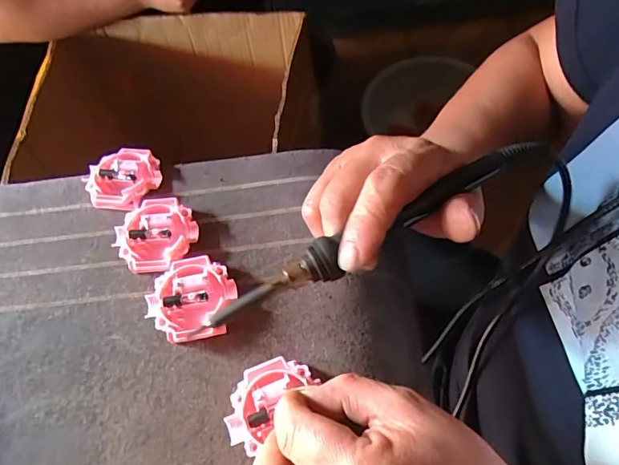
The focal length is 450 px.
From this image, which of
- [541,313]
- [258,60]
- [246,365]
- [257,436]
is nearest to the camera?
[257,436]

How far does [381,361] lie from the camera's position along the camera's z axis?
0.28 meters

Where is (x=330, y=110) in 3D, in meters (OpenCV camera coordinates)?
(0.052, -0.301, 1.108)

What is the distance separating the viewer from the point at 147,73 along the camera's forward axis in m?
0.76

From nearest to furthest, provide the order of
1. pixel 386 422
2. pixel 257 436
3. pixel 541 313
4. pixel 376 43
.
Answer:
pixel 386 422, pixel 257 436, pixel 541 313, pixel 376 43

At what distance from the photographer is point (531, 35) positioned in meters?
0.39

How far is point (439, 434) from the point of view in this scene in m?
0.20

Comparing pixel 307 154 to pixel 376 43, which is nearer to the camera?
pixel 307 154

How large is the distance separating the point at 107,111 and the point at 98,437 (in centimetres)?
63.8

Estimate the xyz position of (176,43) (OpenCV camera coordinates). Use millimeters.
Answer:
(-212, -301, 719)

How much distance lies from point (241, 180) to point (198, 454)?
181mm

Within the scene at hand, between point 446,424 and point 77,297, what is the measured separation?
24.1 centimetres

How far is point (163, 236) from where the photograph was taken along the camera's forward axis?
0.996ft

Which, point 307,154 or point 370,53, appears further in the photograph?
point 370,53

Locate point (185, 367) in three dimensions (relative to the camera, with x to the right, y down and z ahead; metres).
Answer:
(-0.075, 0.082, 0.274)

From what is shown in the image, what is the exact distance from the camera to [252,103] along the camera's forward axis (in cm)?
82.9

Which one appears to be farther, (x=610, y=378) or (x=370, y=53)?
(x=370, y=53)

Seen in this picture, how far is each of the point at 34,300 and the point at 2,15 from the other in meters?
0.54

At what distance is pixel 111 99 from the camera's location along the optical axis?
758mm

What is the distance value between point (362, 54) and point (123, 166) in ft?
3.67

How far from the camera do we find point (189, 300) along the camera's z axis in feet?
0.92

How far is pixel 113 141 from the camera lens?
79.7cm

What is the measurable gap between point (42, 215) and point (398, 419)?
0.29 meters
